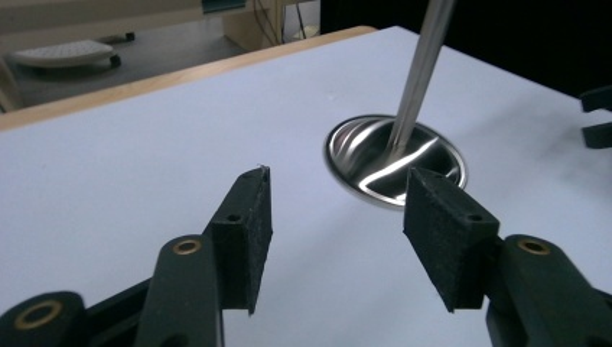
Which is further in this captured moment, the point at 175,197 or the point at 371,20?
the point at 371,20

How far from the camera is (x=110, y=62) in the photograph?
161.6 cm

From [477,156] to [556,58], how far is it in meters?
0.822

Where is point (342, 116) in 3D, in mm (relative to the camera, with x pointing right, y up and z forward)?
(43, 68, 373)

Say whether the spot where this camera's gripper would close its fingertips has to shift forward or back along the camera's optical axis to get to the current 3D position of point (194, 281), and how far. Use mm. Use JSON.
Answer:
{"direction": "back", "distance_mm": 56}

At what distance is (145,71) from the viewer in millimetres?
1593

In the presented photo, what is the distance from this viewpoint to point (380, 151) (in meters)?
0.318

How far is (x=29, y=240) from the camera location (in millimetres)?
231

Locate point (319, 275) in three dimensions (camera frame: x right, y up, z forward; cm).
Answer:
(1.0, -7.3, 22.6)

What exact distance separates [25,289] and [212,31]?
210.9 cm

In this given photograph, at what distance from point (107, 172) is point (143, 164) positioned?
31 millimetres

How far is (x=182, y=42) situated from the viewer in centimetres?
185.9

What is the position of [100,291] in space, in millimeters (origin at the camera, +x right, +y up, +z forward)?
(-138, -79, 208)

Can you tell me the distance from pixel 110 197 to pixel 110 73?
1625mm

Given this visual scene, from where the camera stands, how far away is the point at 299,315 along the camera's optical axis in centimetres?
20.5

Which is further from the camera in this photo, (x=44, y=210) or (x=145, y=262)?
(x=44, y=210)

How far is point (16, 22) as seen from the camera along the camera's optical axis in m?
1.004

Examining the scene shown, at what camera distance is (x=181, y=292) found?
5.5 centimetres

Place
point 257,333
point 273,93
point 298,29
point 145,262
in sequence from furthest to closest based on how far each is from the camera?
point 298,29 → point 273,93 → point 145,262 → point 257,333

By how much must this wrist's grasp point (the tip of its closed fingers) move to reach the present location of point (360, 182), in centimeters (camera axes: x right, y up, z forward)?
(4.0, -0.1, 17.7)

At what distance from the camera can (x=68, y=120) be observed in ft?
1.092

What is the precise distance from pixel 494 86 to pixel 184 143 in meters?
0.430

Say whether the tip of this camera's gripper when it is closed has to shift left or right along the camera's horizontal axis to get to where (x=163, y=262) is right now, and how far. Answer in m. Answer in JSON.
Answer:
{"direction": "left", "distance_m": 0.038}

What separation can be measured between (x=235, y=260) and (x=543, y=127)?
1.451 ft

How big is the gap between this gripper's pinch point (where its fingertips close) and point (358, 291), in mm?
132

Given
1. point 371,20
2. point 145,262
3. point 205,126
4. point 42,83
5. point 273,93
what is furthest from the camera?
point 42,83

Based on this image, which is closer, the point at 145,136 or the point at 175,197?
the point at 175,197
